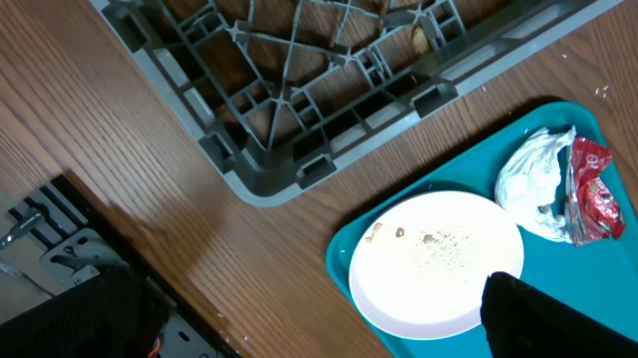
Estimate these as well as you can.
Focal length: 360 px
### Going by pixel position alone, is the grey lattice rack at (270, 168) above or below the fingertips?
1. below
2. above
2. above

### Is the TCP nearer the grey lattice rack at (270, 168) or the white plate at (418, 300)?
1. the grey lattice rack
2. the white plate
1. the grey lattice rack

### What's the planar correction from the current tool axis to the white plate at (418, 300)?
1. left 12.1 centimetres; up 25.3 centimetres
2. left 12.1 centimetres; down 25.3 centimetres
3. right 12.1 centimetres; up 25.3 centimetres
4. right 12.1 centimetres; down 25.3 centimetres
4. right 12.1 centimetres; down 25.3 centimetres

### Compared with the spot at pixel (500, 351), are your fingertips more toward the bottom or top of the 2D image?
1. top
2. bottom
1. top

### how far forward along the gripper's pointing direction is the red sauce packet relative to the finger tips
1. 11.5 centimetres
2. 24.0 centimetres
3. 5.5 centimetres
2. 24.0 centimetres

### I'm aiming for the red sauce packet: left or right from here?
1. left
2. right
2. right

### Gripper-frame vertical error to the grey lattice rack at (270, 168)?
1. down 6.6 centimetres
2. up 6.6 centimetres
1. down 6.6 centimetres

